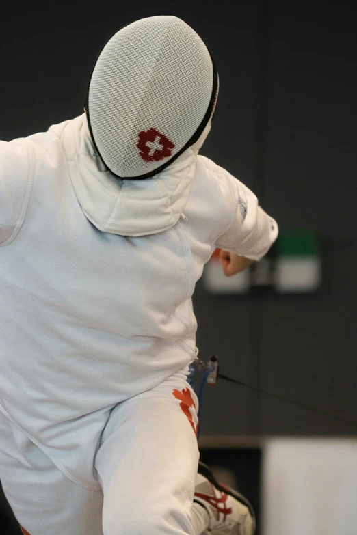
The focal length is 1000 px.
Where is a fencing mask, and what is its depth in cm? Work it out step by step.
Position in the image: (150, 95)
Edge pixels: (121, 177), (176, 18)
Size in the image = sqrt((176 - 121)^2 + (177 - 18)^2) = 168 px
Real size: about 28.0 cm
Distance from the camera = focal length * real size / size in the image = 1000 * 28.0 / 168 = 166.7 cm
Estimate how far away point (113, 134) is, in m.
1.65
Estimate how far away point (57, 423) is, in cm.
179.2
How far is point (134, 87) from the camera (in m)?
1.64
